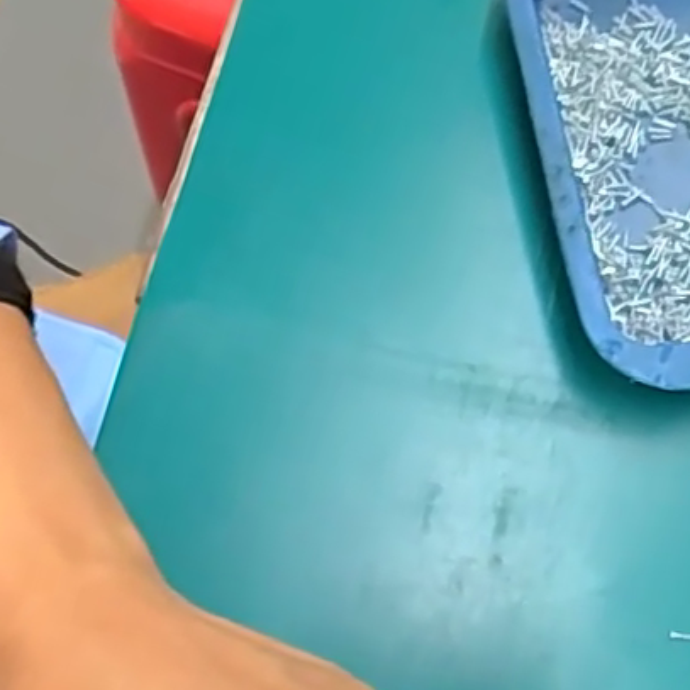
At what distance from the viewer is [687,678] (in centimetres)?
23.6

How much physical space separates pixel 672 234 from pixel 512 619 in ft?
0.39

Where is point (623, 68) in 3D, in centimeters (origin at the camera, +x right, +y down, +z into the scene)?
(8.4, -8.3, 29.2)

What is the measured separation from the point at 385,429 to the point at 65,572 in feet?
0.30

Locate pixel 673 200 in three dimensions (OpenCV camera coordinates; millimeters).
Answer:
(96, -41, 278)

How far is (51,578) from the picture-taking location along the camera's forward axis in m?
0.22

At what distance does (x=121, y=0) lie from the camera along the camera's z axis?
67.7 centimetres

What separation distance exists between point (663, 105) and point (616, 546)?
13.2cm

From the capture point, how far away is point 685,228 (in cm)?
27.3

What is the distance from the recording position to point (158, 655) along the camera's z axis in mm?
208

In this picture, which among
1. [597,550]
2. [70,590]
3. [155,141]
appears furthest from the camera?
[155,141]

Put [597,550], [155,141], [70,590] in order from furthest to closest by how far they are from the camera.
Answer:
[155,141], [597,550], [70,590]

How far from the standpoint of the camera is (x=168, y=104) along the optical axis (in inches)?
28.18

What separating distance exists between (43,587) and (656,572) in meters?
0.15

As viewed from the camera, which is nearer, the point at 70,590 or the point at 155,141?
the point at 70,590

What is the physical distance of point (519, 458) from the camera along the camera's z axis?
26.0 cm

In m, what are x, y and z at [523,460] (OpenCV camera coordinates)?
(0.049, 0.032, 0.260)

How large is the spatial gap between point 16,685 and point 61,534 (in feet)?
0.12

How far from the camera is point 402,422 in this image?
0.27 meters

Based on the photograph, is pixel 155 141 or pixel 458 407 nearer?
pixel 458 407

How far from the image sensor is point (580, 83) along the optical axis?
29.0 centimetres

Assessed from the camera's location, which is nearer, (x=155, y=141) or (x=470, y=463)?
(x=470, y=463)

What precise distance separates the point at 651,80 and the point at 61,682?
0.754 feet
